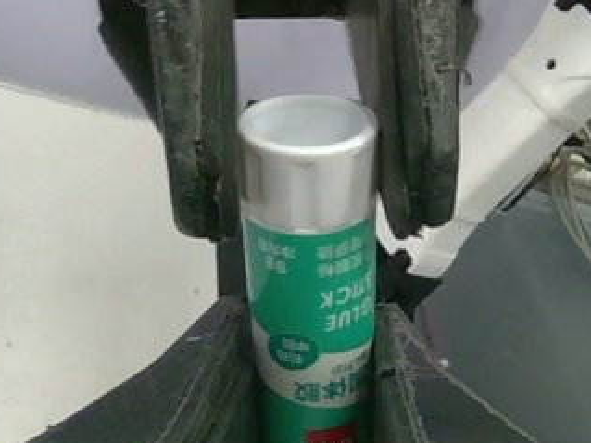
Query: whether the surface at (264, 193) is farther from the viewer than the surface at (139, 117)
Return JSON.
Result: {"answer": false}
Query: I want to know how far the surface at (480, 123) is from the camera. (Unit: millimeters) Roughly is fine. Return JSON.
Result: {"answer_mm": 505}
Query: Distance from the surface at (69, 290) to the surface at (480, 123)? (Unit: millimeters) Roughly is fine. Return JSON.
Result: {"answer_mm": 322}
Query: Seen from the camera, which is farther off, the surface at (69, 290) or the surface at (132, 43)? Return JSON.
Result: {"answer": "surface at (69, 290)"}
